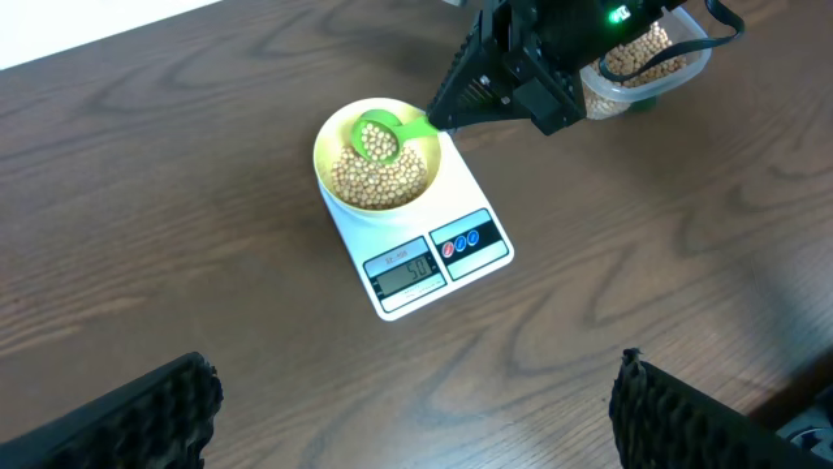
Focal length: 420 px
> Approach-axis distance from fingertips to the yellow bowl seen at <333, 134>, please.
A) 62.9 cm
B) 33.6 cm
B)
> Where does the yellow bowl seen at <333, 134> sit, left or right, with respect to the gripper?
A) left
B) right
A)
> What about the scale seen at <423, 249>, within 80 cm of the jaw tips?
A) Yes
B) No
A)
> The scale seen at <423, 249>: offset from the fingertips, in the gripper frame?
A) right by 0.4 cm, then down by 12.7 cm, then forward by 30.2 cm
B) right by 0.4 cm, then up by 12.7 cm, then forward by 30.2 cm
A)
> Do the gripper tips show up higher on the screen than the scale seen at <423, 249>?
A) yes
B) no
B)
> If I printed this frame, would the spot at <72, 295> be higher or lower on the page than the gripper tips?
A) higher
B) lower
A)
